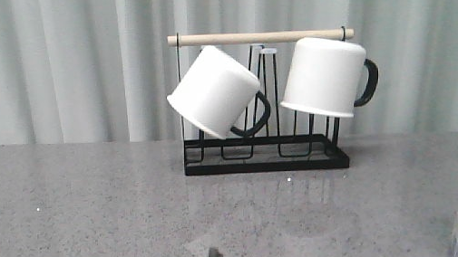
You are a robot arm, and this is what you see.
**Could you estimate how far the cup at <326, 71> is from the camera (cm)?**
53.3

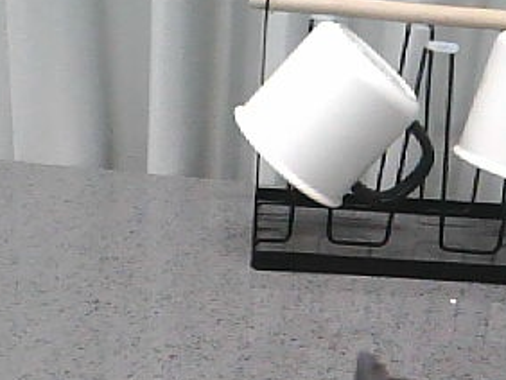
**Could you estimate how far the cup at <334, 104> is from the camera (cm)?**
53.6

